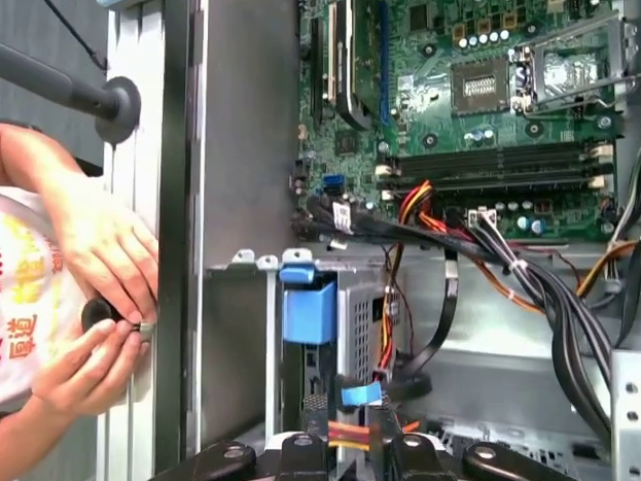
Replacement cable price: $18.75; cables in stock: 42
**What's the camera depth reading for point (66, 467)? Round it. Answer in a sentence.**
The camera sees point (66, 467) at a depth of 1.81 meters.

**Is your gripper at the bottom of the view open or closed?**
It looks closed

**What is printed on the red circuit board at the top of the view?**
The circuit board is green, not red

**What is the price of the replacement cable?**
The replacement cable costs $18.75.

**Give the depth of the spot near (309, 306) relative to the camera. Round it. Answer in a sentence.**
By my estimate, the spot near (309, 306) is 0.21 meters from the camera.

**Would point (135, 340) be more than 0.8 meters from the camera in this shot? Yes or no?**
No.

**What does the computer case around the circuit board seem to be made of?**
Metal

